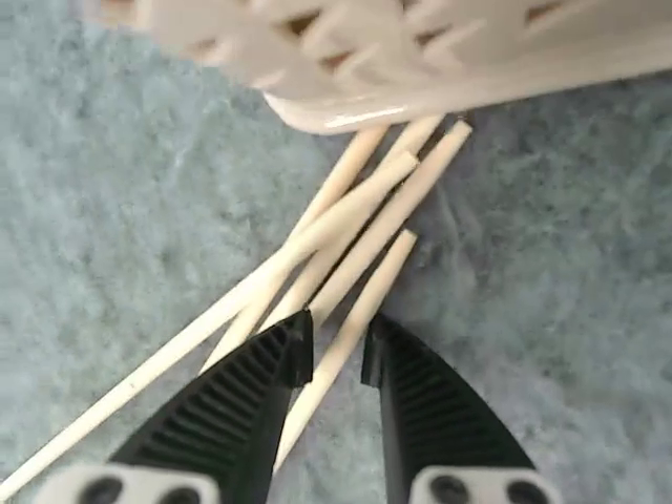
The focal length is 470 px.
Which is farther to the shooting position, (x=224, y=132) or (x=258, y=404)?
(x=224, y=132)

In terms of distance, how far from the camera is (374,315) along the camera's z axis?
120 mm

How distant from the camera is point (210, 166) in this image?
128 mm

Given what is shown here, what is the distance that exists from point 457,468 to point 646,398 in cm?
5.3

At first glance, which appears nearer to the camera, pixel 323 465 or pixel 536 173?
pixel 536 173

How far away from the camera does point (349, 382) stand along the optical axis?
0.124 metres

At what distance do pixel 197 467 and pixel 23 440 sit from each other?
12.0 cm

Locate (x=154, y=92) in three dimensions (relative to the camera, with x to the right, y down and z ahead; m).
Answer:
(-0.052, -0.044, 0.129)

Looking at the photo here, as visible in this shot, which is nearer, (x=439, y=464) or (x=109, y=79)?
(x=439, y=464)

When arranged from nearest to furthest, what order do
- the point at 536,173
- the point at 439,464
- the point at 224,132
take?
the point at 439,464, the point at 536,173, the point at 224,132

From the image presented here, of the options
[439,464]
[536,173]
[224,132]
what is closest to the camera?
[439,464]

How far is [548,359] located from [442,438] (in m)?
0.037

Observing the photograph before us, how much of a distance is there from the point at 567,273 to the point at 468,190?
28 millimetres

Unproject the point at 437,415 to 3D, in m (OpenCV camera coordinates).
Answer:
(0.018, 0.031, 0.091)

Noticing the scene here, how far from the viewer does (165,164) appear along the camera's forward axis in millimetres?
132

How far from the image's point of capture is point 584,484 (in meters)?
0.110

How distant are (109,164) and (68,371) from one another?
69 millimetres

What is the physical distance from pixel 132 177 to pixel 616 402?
13.5 cm

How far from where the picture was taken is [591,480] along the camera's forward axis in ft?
0.359

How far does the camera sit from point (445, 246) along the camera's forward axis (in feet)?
0.367

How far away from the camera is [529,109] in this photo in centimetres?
10.1

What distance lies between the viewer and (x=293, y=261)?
0.123m

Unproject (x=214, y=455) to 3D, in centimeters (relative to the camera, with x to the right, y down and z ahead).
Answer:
(-2.3, 3.5, 8.3)
